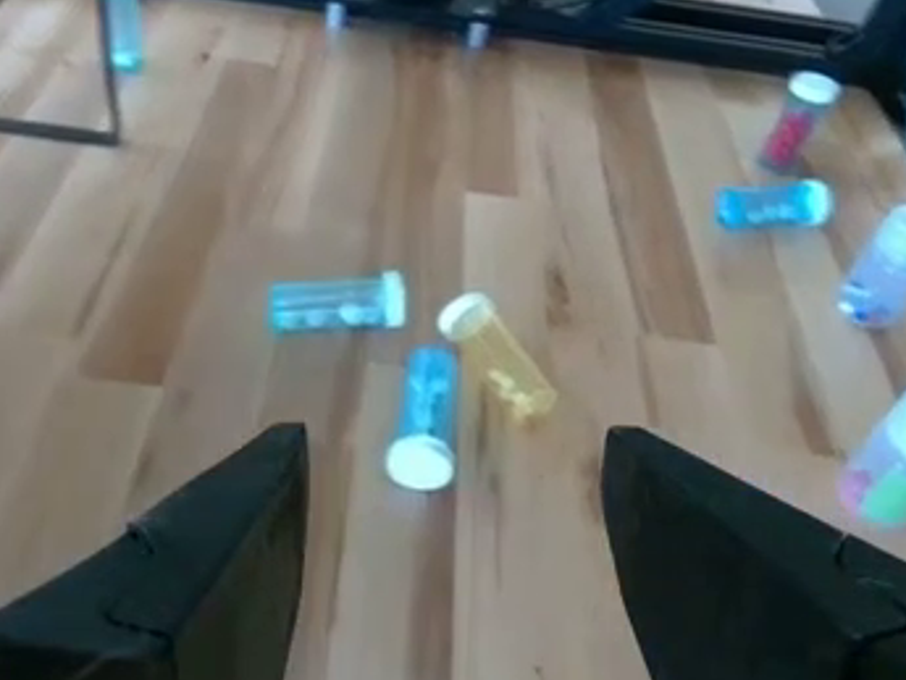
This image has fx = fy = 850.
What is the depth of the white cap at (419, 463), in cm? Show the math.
Actual size: about 2.7 cm
Edges: (387, 463), (453, 463)
Size in the image = 453 - 387 = 66 px
Depth = focal length * actual size / size in the image = 850 * 2.7 / 66 = 34.8 cm
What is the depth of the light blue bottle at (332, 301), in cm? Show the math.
Actual size: about 6.5 cm
Edges: (268, 305), (404, 298)
Size in the image = sqrt((404 - 268)^2 + (305 - 298)^2) = 136 px
Depth = focal length * actual size / size in the image = 850 * 6.5 / 136 = 40.6 cm
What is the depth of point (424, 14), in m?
0.62
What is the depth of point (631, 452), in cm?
9.8
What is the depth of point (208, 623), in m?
0.06
